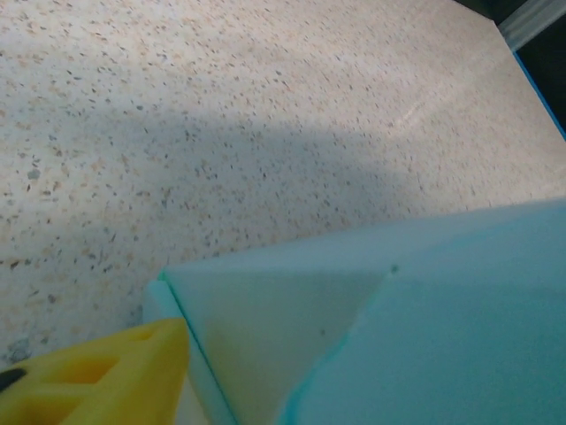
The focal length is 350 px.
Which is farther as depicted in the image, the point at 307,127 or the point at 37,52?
the point at 307,127

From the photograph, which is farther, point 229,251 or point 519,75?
point 519,75

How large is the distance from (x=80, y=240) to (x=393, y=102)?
0.277 meters

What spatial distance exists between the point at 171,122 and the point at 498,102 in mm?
439

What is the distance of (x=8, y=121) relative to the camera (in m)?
0.149

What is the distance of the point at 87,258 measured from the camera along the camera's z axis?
0.142 meters

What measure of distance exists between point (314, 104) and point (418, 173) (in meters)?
0.106

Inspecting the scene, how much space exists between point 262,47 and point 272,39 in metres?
0.018

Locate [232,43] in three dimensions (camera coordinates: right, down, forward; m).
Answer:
(-0.036, -0.118, 0.241)

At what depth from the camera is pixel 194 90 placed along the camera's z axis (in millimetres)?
207

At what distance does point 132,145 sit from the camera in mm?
173

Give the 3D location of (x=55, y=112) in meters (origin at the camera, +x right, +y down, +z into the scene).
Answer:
(-0.107, -0.047, 0.161)

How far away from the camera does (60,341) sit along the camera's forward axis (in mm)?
126

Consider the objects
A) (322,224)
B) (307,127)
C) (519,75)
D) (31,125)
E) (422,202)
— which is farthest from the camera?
(519,75)

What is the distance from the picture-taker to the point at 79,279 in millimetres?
137

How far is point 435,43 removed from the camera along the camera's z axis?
42.5 centimetres

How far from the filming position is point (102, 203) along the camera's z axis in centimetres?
15.4

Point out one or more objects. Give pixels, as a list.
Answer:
- box [416, 336]
